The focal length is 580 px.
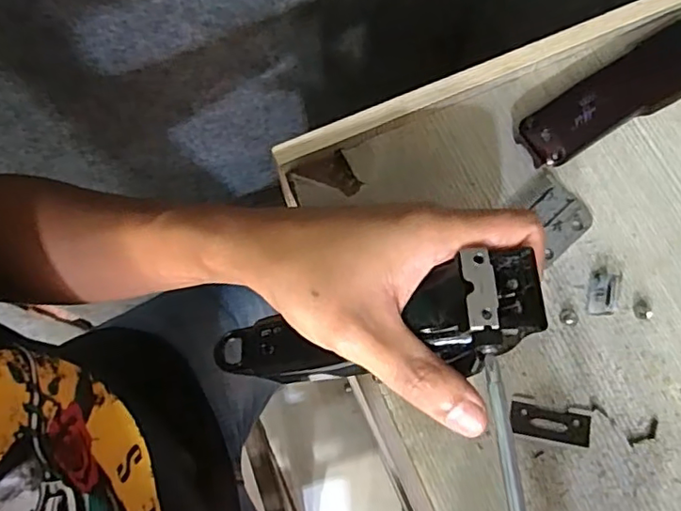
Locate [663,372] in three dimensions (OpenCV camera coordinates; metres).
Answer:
(0.168, 0.061, 0.301)

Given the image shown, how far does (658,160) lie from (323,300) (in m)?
0.222

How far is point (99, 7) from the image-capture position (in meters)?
0.463

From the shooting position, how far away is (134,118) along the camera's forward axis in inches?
23.66

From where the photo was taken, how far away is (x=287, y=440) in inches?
43.81

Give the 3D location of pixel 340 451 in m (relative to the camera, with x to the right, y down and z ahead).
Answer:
(-0.001, 0.382, 1.126)

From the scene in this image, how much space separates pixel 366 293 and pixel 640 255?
170 mm

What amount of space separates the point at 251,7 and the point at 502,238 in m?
0.390

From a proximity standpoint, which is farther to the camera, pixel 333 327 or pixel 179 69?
pixel 179 69

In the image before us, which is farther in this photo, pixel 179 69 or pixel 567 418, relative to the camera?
pixel 179 69

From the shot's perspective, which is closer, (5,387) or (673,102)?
(5,387)

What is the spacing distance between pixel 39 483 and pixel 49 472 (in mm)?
11

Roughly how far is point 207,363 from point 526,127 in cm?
43.4

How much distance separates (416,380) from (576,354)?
0.378 feet

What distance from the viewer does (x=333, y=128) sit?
332mm

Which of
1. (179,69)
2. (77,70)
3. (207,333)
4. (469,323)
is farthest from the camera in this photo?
(207,333)

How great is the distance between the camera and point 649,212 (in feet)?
1.071

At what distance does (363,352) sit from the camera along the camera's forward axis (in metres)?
0.244

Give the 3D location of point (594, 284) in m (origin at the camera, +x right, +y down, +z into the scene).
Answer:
(0.138, 0.016, 0.313)

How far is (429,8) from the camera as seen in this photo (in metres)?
0.658

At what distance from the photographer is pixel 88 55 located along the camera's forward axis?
0.504m

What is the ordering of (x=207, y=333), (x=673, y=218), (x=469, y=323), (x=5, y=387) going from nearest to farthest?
(x=469, y=323) < (x=5, y=387) < (x=673, y=218) < (x=207, y=333)

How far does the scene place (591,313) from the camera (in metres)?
0.309
